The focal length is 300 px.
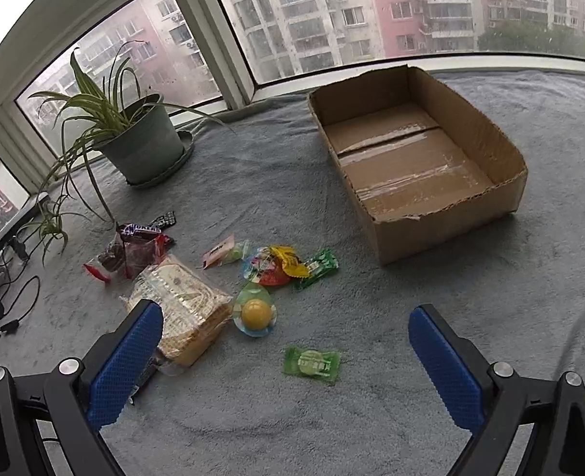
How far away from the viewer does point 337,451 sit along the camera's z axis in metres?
0.179

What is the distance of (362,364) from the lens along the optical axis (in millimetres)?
217

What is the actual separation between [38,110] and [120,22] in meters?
0.429

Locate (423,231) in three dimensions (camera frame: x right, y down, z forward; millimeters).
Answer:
(106, -4, 226)

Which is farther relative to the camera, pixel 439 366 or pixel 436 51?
pixel 436 51

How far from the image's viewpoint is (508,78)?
0.376 m

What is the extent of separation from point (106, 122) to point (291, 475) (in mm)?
519

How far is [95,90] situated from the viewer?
35.8 cm

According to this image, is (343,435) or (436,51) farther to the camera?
(436,51)

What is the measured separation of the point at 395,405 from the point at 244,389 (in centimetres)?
12.5

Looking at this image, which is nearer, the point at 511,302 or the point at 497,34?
the point at 511,302

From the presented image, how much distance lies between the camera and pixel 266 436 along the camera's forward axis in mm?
200

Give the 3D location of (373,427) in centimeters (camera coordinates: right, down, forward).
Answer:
(6.0, 14.2, 18.3)

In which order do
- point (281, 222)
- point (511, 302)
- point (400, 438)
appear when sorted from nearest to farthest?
point (400, 438) → point (511, 302) → point (281, 222)

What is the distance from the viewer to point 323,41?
17.75 inches

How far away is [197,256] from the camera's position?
1.114 feet

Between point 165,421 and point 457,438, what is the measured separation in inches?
9.82

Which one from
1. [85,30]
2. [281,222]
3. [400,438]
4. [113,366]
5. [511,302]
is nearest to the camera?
[113,366]

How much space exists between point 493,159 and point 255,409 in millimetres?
331

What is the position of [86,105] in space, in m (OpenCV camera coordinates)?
(-0.294, -0.184, 0.318)

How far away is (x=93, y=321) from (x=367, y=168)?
406 mm

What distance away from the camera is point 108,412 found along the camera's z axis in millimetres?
64

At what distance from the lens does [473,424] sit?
0.060 meters
